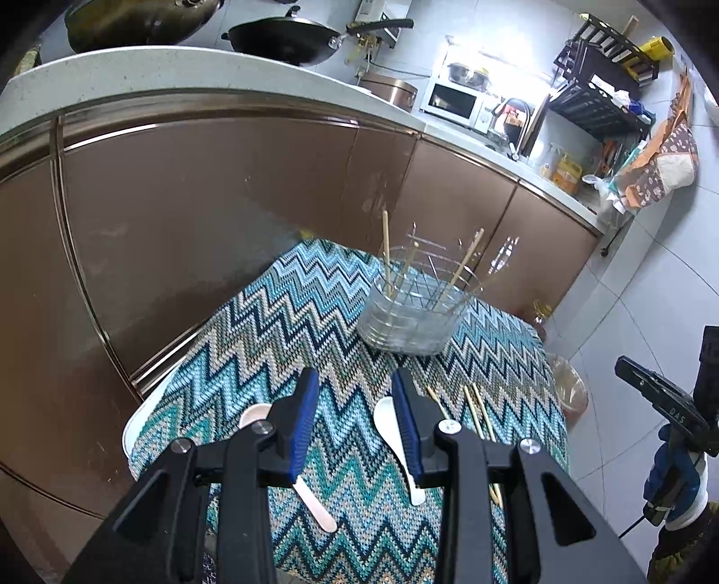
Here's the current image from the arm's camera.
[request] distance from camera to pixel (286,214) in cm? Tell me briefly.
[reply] Somewhere near 46.4 centimetres.
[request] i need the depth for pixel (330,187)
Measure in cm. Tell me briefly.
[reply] 56.1 centimetres from the camera.
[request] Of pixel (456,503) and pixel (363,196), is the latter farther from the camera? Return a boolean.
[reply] true
